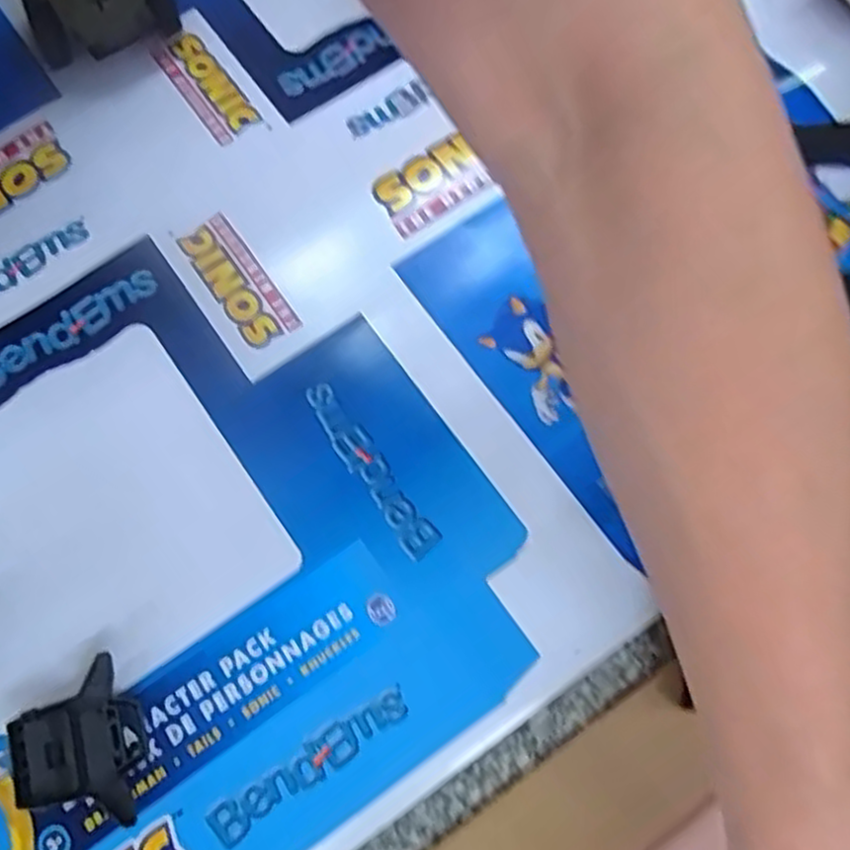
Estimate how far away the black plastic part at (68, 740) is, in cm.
32.7
